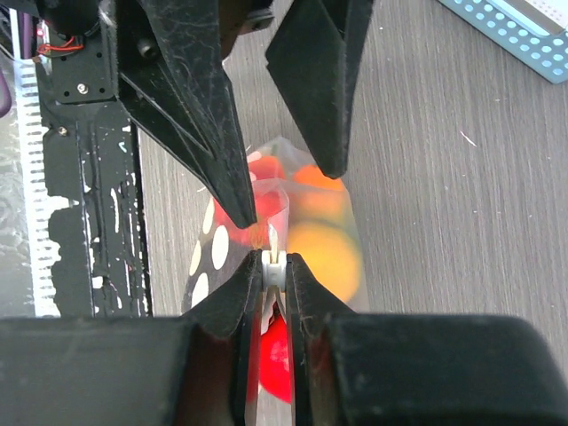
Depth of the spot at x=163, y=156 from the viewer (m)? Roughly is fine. Looks like 0.39 m.
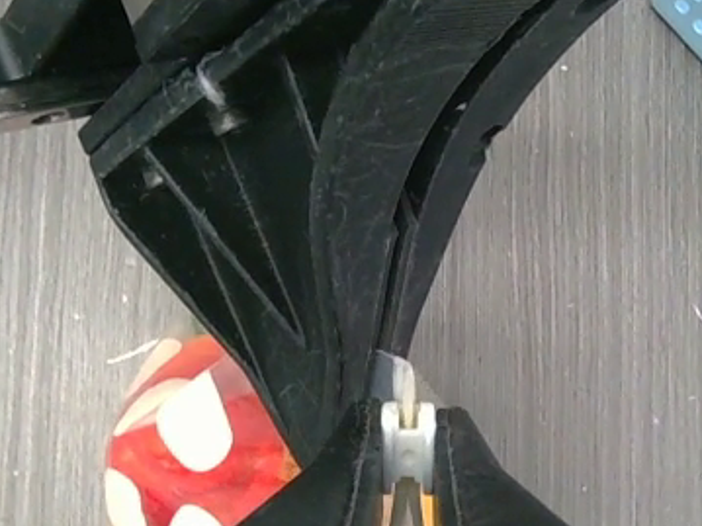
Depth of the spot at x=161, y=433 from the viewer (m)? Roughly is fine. Looks like 0.21 m.
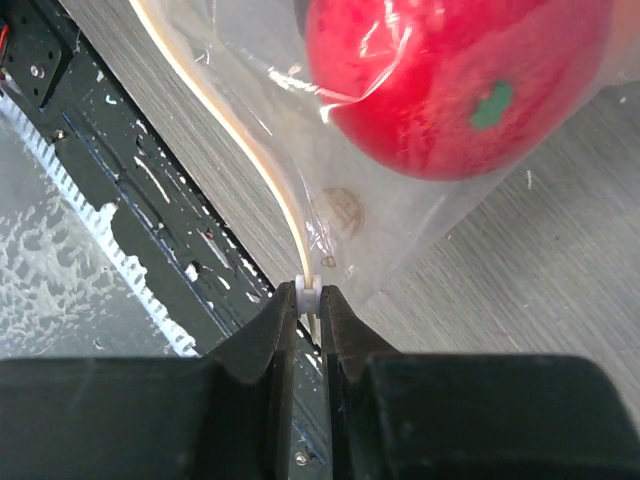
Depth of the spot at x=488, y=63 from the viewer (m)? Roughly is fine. Looks like 0.10 m.
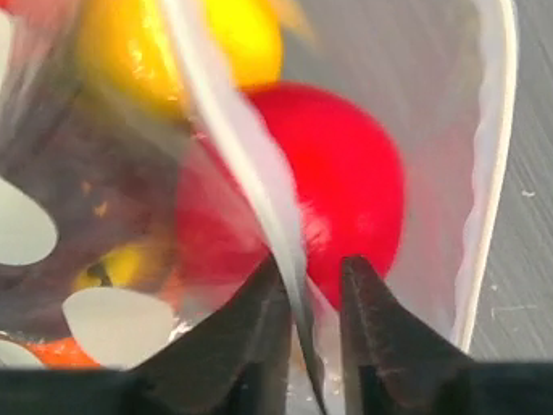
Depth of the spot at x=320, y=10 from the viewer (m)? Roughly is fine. Looks like 0.37 m.
